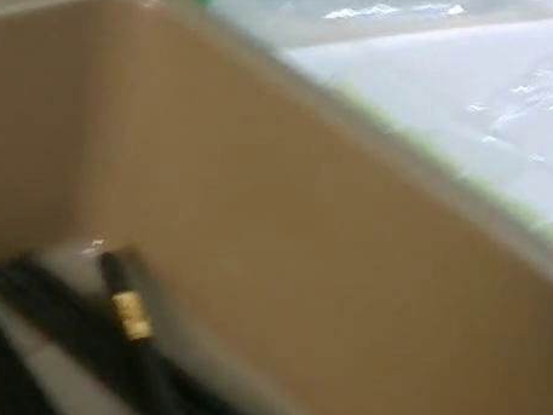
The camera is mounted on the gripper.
- what depth is the surface at <104, 167> at
In centimeters, please.
- ~37.5 cm
- Find the distance between the surface at <316, 139> and the camera. In centimeters, please.
- ~32.9 cm
- Tell me the distance between the surface at <485, 85> and the surface at <157, 134>. In centimeters, please.
- ~25.4 cm
